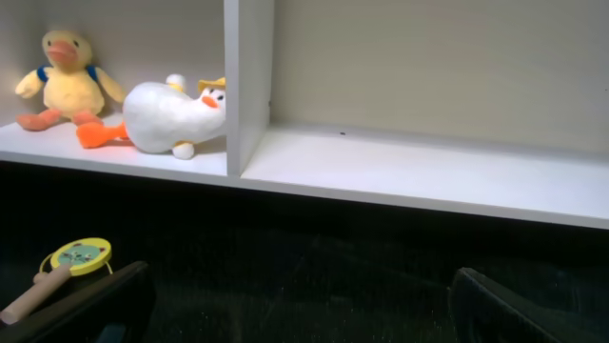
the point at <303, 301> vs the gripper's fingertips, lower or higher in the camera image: Lower
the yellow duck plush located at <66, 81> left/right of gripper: Left
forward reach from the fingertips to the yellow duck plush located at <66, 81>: 0.293 meters
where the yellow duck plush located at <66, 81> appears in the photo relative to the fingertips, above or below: Above
